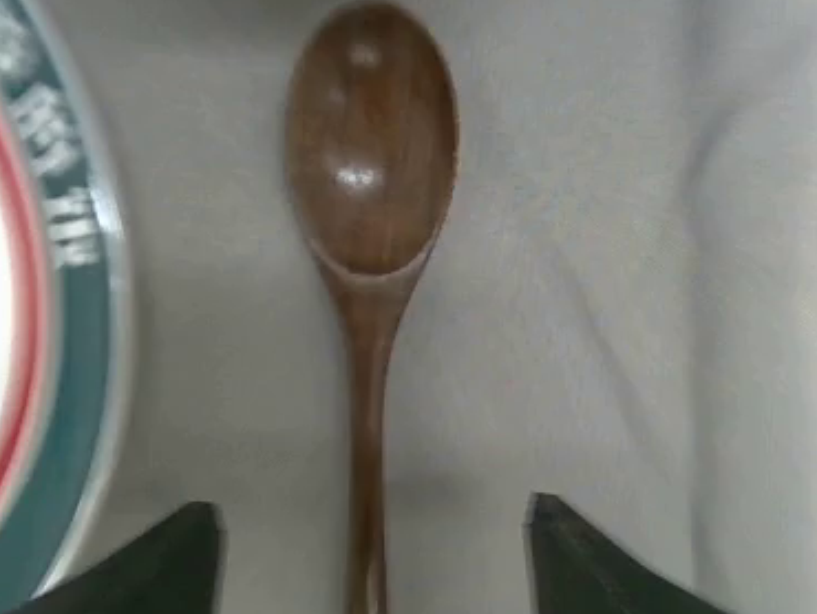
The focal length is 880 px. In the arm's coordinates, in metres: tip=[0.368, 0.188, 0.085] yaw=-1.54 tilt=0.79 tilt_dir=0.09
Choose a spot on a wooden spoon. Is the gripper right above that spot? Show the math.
Wooden spoon: pixel (367, 133)
Where the gripper would land: (390, 477)
Offset right in the picture: about -0.002 m
Offset up in the picture: about 0.069 m
Picture right, in the arm's axes = (cos(yaw), sin(yaw)) = (cos(-1.54), sin(-1.54)) = (0.031, -1.000)
Picture up, in the arm's axes = (-sin(yaw), cos(yaw)) = (1.000, 0.031)
Move = offset right * picture right + offset up * picture up = -0.002 * (0.031, -1.000) + 0.069 * (1.000, 0.031) = (0.069, 0.004) m
New position = tip + move = (0.368, 0.188) + (0.069, 0.004) = (0.437, 0.192) m
Length of the move = sqrt(0.069^2 + 0.004^2) = 0.069 m
Lined up (within 0.02 m)? 0.069 >= 0.02, so no
